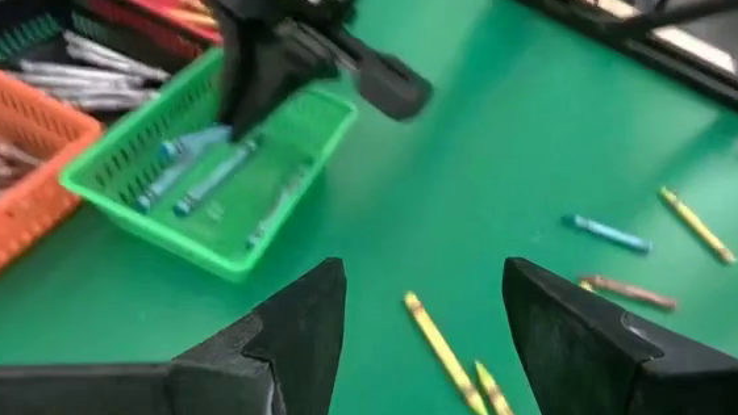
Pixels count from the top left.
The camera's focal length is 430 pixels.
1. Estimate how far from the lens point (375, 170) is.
approximately 362 millimetres
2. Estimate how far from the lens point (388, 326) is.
approximately 291 millimetres
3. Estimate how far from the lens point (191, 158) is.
approximately 311 millimetres
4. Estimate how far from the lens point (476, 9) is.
approximately 555 millimetres
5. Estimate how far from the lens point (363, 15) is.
approximately 483 millimetres
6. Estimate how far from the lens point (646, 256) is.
approximately 382 millimetres
